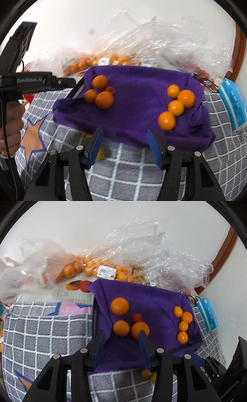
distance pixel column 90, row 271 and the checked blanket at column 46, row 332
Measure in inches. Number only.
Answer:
8.4
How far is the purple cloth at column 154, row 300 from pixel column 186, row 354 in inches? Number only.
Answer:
9.4
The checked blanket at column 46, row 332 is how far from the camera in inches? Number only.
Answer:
6.0
